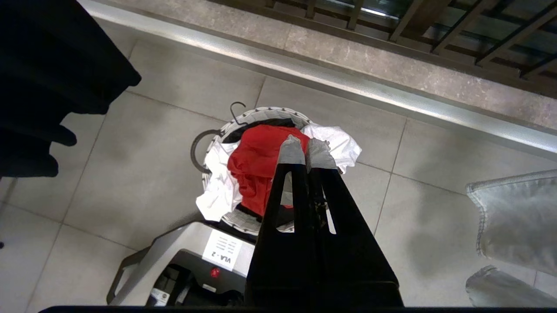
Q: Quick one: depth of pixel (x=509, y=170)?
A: 1080 millimeters.
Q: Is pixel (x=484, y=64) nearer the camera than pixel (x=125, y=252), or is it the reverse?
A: I'd say pixel (x=484, y=64).
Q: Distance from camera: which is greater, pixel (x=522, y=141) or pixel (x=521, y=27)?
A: Pixel (x=522, y=141) is more distant.
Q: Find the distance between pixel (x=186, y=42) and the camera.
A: Estimated at 1121 millimeters.
